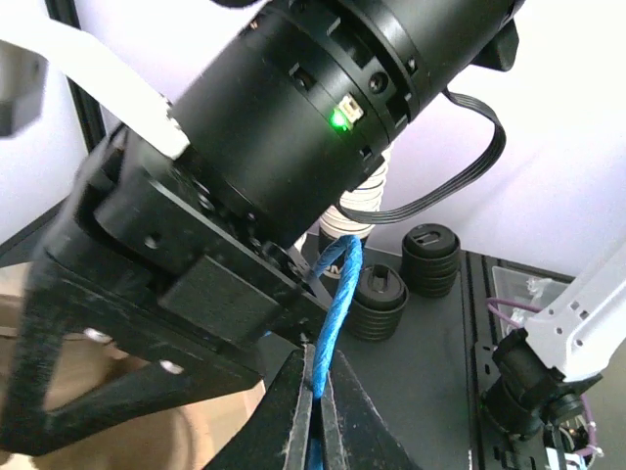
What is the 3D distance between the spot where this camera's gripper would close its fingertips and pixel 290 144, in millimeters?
57

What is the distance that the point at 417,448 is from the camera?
1.430 ft

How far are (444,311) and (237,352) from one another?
0.549 m

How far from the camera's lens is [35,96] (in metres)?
0.101

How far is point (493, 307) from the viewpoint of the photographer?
1.927 feet

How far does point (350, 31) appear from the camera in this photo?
3.83 inches

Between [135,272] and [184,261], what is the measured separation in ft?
0.046

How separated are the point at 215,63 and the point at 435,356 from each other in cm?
51.9

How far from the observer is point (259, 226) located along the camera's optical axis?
10.5 centimetres

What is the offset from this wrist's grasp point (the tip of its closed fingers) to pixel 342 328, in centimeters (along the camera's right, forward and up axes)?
(4.1, 45.9, -9.8)

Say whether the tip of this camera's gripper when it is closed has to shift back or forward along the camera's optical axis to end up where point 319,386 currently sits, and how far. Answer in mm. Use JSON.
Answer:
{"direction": "back", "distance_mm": 24}

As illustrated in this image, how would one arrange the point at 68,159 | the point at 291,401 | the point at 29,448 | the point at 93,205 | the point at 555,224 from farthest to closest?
1. the point at 68,159
2. the point at 555,224
3. the point at 29,448
4. the point at 93,205
5. the point at 291,401

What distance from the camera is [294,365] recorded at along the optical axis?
0.080m

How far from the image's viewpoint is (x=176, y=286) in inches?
3.14

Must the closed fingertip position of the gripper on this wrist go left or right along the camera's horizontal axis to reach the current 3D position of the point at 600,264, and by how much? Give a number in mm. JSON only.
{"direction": "right", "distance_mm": 244}

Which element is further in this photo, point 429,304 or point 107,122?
point 107,122

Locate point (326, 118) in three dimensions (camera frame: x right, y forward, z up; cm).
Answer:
(0.3, 9.8, 3.0)

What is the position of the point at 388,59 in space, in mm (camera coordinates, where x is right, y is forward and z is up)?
(19, 98, 46)

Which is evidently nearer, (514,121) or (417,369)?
(417,369)

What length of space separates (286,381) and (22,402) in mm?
83

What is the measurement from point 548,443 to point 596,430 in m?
0.087

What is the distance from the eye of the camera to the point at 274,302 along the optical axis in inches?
3.49

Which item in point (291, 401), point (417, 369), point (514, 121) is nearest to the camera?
point (291, 401)

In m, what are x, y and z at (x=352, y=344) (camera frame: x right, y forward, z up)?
(0.054, 0.535, -0.149)

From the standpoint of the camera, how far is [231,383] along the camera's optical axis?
0.110m

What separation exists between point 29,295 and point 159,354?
32 mm

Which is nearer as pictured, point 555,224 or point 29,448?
point 29,448
